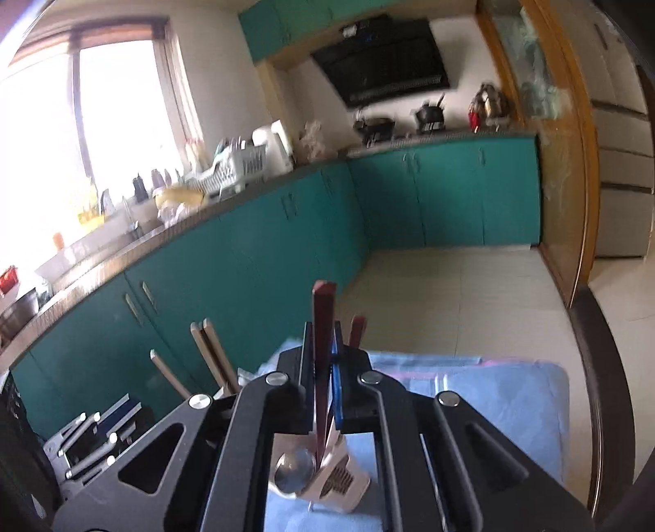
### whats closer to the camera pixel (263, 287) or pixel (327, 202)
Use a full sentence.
Looking at pixel (263, 287) and pixel (327, 202), what sits nearer the lens is pixel (263, 287).

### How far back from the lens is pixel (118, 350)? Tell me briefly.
The distance between the lens and pixel (118, 350) is 0.47 m.

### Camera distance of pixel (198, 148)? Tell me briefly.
Judging by eye, pixel (198, 148) is 1.26 m from the camera.

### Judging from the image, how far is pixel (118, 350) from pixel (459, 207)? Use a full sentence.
The real-world distance between pixel (118, 350) and pixel (459, 207) is approximately 1.79 m.

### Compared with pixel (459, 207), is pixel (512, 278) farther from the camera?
No.

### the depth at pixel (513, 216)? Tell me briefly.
The distance between the lens and pixel (513, 216) is 1.25 m.

